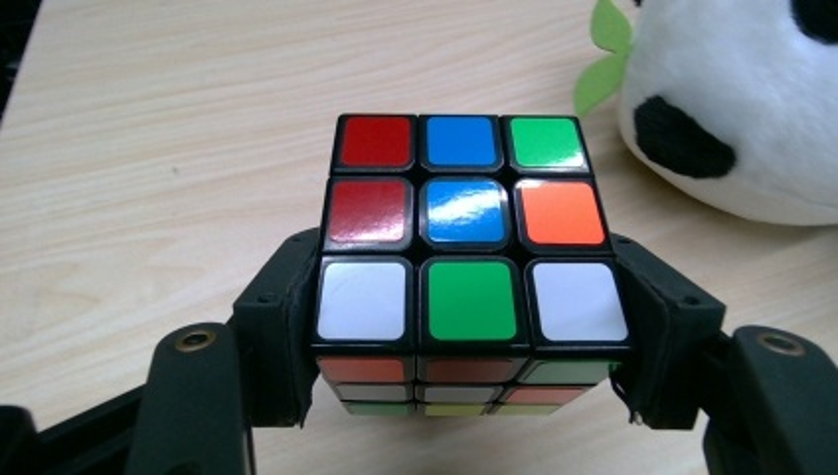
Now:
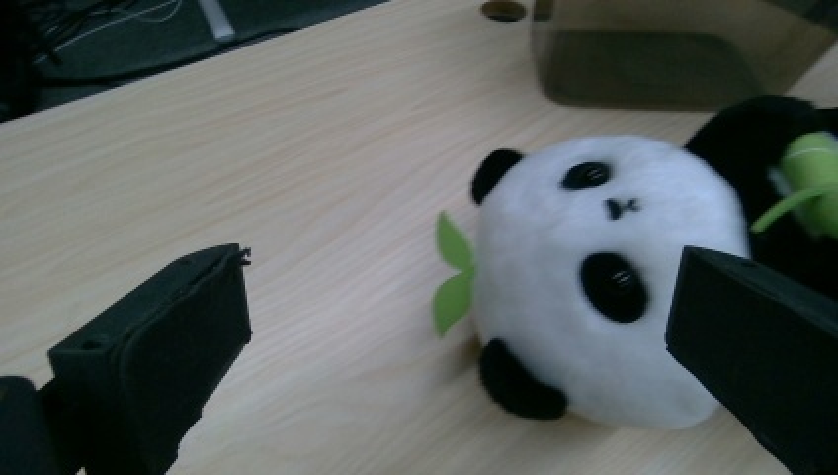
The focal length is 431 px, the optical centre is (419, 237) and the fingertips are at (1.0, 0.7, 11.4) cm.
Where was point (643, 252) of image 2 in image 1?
out of view
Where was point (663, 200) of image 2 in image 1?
out of view
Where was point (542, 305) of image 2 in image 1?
[735, 32]
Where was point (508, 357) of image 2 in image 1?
[673, 107]
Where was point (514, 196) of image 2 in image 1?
out of view
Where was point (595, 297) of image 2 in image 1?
[808, 17]
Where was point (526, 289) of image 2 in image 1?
[716, 20]
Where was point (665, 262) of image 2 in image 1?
out of view
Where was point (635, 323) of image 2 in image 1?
out of view
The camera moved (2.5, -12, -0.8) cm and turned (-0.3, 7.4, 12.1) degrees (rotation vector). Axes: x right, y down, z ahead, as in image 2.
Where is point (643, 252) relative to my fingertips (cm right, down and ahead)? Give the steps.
Match in image 1: out of view, so can't triangulate
Estimated depth: about 15.9 cm
Right of the camera = (x - centre x) * depth / focal length = (643 - 419) * 15.9 / 431 = 8.3 cm
Down from the camera = (y - centre y) * depth / focal length = (252 - 237) * 15.9 / 431 = 0.6 cm
Offset = (right, down, depth) - fingertips = (8.3, 0.6, 15.9) - (1.0, 0.7, 11.4) = (7.3, -0.1, 4.5) cm
Between the fingers? no
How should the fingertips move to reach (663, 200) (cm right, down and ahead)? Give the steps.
Match in image 1: out of view, so can't triangulate
Estimated depth: about 16.2 cm
Right of the camera = (x - centre x) * depth / focal length = (663 - 419) * 16.2 / 431 = 9.2 cm
Down from the camera = (y - centre y) * depth / focal length = (200 - 237) * 16.2 / 431 = -1.4 cm
Offset = (right, down, depth) - fingertips = (9.2, -1.4, 16.2) - (1.0, 0.7, 11.4) = (8.2, -2.1, 4.8) cm
Between the fingers? no
